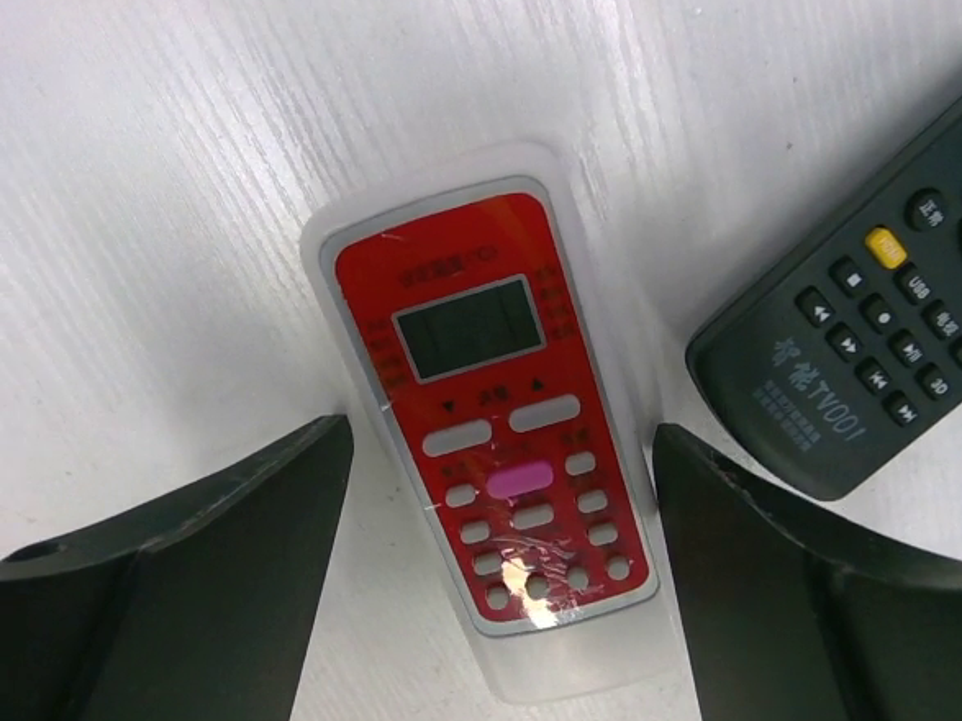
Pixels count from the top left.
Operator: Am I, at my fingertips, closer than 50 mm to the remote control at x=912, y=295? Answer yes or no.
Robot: No
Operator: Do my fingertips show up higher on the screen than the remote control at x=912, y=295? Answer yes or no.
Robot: No
